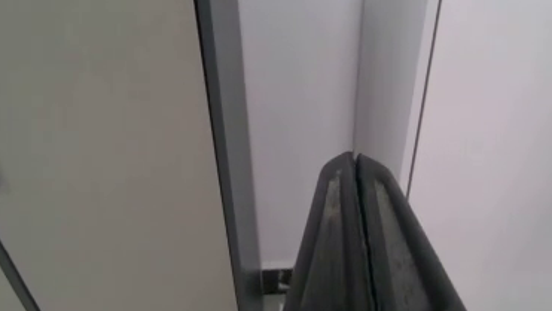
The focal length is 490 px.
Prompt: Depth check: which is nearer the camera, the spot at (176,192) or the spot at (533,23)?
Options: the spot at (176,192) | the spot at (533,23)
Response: the spot at (533,23)

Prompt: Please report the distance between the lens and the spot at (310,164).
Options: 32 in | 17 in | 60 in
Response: 32 in

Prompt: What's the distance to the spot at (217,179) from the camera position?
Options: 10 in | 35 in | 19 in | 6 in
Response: 19 in

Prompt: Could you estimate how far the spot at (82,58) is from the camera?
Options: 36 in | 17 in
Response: 17 in

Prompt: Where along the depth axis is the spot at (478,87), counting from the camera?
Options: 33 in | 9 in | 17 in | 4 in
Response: 17 in

